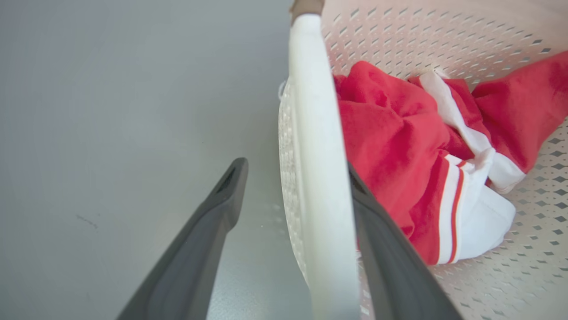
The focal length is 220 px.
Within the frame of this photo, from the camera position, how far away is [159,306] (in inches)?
2.03

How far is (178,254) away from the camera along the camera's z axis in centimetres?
6.4

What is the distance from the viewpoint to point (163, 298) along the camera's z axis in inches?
2.10

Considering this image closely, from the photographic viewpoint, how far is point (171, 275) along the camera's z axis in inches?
2.31

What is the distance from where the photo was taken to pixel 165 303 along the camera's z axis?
0.173ft
